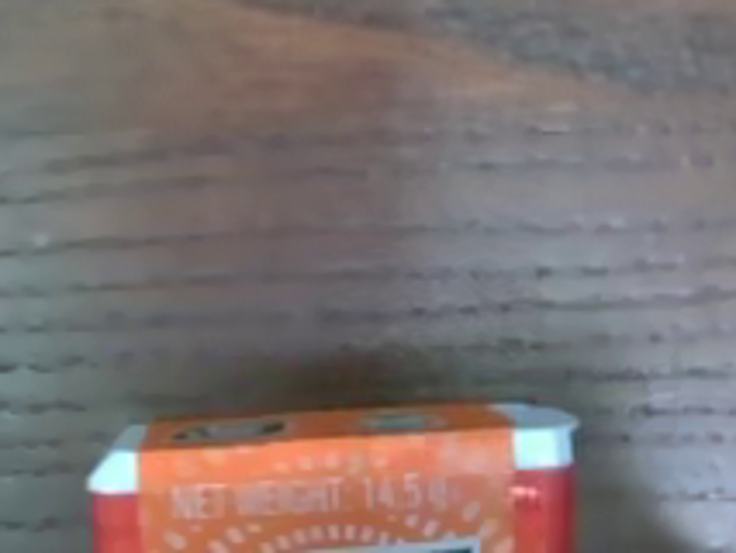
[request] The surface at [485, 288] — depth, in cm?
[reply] 10.1
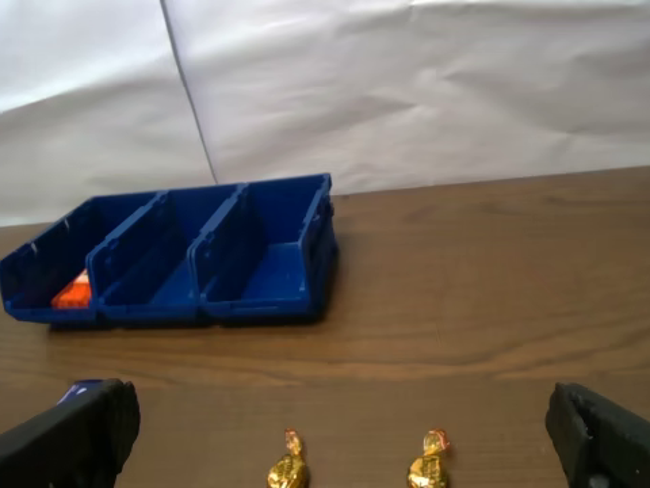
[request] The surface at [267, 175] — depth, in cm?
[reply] 61.8
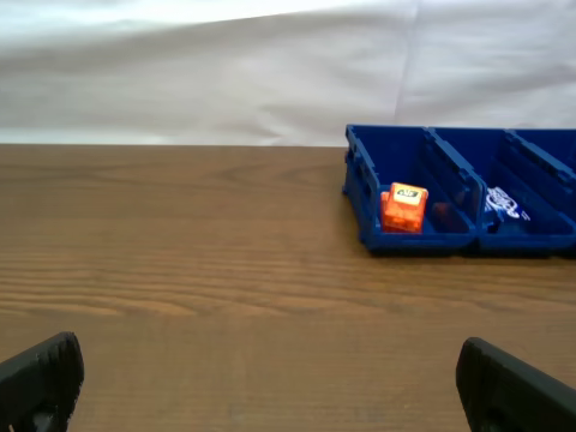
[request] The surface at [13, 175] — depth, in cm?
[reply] 49.0
